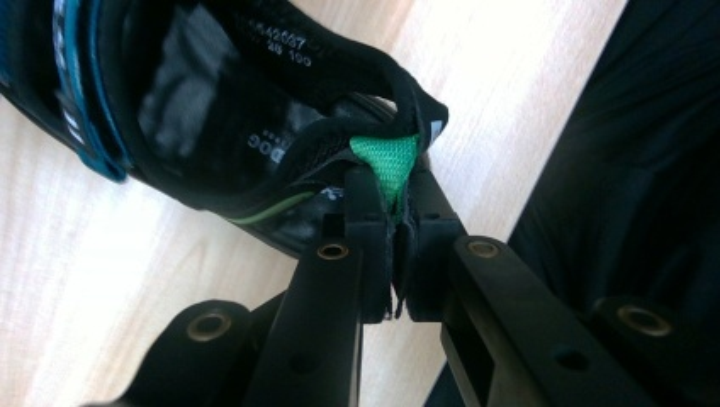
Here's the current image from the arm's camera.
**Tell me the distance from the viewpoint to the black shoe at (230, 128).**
15 cm

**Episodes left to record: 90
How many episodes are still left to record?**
There are 90 episodes left to record.

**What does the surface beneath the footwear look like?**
It is pale with a light wood-grain pattern.

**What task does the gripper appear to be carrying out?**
Handling a sandal's strap

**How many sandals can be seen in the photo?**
One

